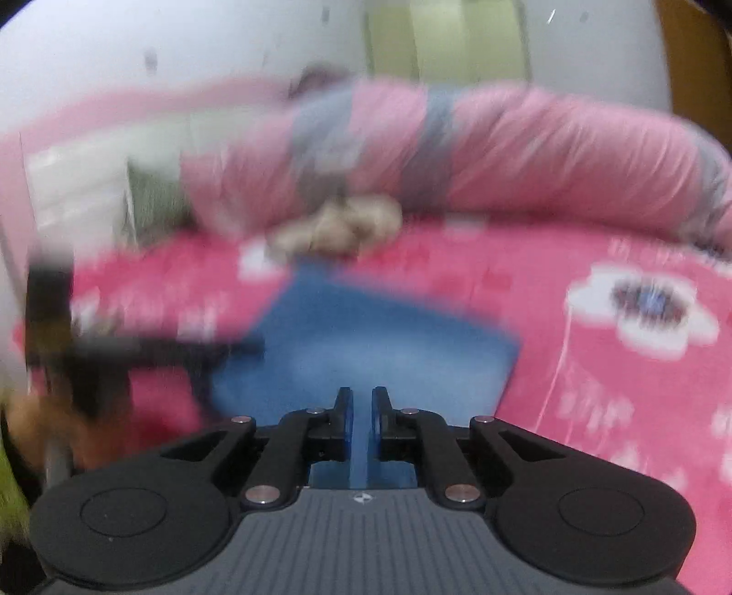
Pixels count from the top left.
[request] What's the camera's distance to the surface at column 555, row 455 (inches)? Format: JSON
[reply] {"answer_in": 2.6}
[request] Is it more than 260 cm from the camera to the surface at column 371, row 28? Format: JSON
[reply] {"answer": false}
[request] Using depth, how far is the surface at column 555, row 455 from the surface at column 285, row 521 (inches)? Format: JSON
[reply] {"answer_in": 2.4}
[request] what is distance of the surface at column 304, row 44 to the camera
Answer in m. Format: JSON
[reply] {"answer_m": 1.365}
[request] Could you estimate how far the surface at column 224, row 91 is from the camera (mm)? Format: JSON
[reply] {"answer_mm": 1050}
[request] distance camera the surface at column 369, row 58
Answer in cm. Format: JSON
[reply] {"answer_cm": 182.9}
